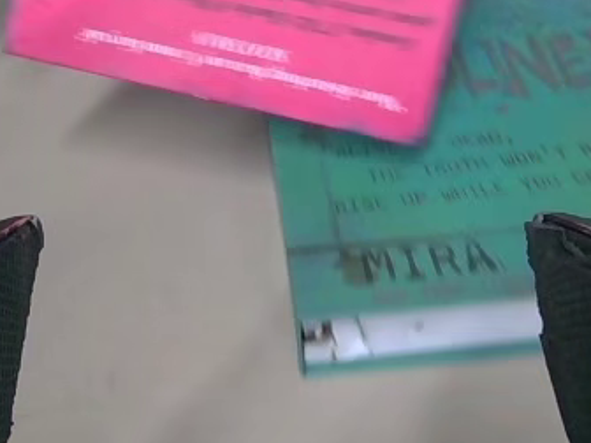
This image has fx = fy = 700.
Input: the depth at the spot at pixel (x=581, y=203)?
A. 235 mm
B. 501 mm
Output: A
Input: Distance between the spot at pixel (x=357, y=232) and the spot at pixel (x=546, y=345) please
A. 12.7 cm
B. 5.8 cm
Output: A
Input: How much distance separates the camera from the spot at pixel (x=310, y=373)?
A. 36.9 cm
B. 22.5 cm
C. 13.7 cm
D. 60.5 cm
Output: B
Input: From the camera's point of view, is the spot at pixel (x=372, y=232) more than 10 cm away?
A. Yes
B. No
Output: A
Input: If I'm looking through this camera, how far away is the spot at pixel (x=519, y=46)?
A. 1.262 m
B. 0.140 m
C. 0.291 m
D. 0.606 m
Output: C
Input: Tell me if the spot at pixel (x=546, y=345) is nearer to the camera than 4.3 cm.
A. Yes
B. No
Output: B
